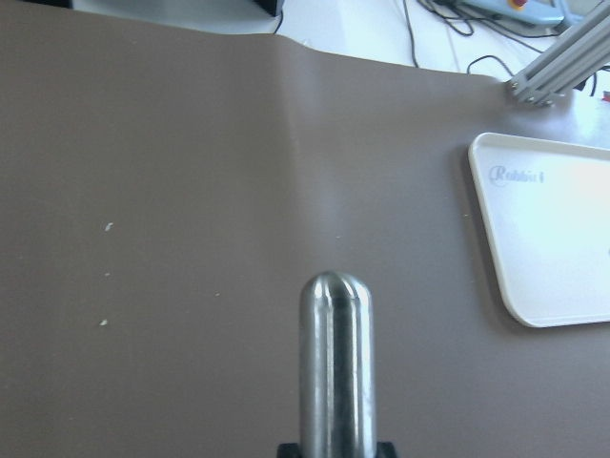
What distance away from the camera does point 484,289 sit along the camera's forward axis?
396mm

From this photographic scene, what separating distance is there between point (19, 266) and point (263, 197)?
6.88 inches

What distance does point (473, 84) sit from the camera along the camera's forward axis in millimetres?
487

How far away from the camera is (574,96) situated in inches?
21.17

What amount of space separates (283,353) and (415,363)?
10.8 centimetres

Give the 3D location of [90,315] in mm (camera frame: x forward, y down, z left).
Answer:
(289, 55, 141)

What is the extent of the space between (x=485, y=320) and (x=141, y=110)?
336mm

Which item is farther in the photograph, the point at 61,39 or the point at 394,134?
the point at 394,134

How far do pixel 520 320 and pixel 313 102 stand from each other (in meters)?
0.271

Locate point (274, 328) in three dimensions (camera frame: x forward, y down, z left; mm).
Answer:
(325, 71, 22)

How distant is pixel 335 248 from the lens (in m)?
0.364

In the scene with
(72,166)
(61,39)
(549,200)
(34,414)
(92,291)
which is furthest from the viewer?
(549,200)

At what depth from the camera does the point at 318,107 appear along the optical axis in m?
0.408

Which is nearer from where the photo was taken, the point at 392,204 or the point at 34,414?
the point at 34,414

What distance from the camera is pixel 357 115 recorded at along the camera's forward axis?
418 mm

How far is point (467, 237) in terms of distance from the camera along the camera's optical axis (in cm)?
41.0

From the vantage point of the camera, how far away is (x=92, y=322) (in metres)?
0.288

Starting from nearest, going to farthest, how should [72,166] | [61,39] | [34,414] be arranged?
[34,414], [72,166], [61,39]

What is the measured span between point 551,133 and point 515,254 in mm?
173

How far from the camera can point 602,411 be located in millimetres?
394

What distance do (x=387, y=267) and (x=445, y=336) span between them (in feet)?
0.243

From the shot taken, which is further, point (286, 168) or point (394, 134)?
point (394, 134)

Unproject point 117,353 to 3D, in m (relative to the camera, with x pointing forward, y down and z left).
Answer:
(0.287, 0.079, 0.122)
